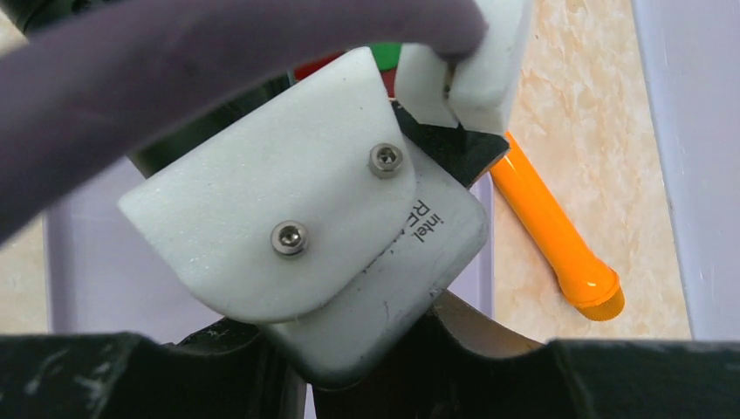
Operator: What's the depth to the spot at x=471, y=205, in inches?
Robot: 2.5 inches
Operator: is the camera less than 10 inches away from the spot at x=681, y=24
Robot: No
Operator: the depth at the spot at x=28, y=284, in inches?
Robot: 8.5 inches
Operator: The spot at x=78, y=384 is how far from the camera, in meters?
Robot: 0.031 meters
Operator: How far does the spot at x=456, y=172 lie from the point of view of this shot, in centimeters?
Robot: 6.9 centimeters
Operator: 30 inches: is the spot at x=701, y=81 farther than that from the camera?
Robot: No
